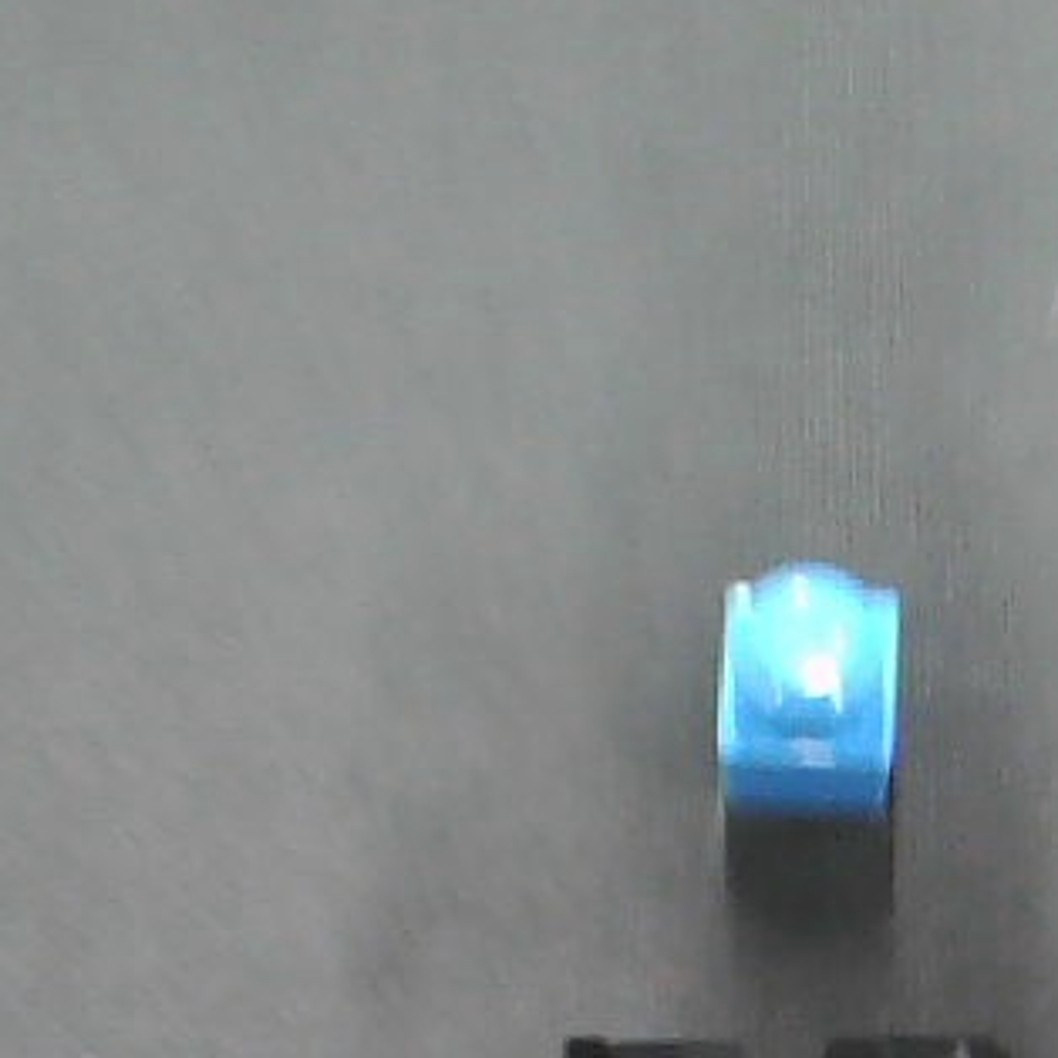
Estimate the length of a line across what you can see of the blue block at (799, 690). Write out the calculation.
True span ≈ 3.1 cm
Endpoints: (719, 690), (897, 690)
Span in pixels = 897 - 719 = 178 px
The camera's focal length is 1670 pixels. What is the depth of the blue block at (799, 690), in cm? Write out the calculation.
Distance = focal length * true span / span in pixels = 1670 * 3.1 / 178 = 29.1 cm
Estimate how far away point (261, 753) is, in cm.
33.2
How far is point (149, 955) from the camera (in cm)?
31.8
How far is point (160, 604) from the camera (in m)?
0.343
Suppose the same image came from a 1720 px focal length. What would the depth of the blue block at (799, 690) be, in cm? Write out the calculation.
Distance = focal length * true span / span in pixels = 1720 * 3.1 / 178 = 30.0 cm
